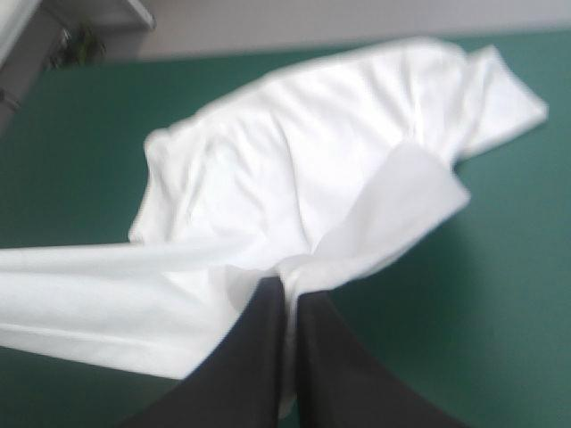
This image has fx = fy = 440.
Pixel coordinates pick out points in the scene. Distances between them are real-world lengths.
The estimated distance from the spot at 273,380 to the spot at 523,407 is 358 millimeters.
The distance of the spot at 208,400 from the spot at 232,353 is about 16 millimeters.
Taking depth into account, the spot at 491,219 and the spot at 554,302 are 88 millimeters apart.
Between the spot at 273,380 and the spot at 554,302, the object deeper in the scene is the spot at 554,302.
